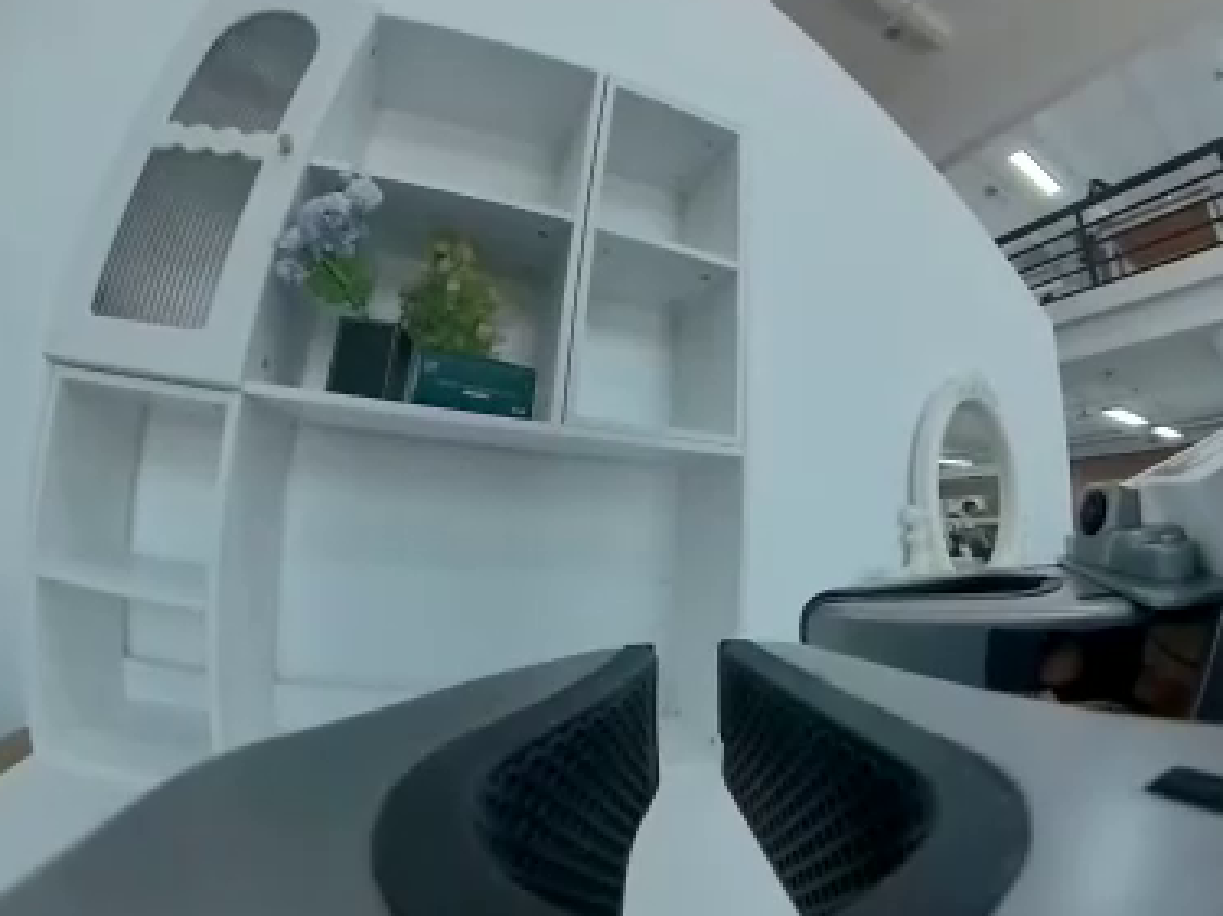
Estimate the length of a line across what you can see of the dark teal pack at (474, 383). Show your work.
Actual size ~ 15.8 cm
Edges: (415, 375), (534, 392)
Size in pixels = sqrt((534 - 415)**2 + (392 - 375)**2) = 120 px
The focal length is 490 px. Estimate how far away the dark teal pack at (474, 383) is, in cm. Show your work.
Distance = focal length * actual size / size in pixels = 490 * 15.8 / 120 = 64.5 cm
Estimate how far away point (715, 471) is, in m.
0.83
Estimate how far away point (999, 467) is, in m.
1.47
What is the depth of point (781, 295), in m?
1.18
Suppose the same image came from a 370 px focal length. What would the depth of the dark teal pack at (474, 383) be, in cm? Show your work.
Distance = focal length * actual size / size in pixels = 370 * 15.8 / 120 = 48.7 cm
